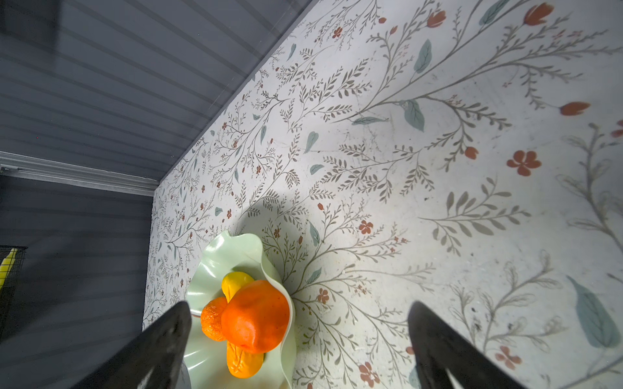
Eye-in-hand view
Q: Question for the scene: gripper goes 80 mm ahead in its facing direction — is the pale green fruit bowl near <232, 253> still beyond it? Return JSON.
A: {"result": true}
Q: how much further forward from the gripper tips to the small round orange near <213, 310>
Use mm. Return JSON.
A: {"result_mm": 138}
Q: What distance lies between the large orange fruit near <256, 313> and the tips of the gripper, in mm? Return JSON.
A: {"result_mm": 162}
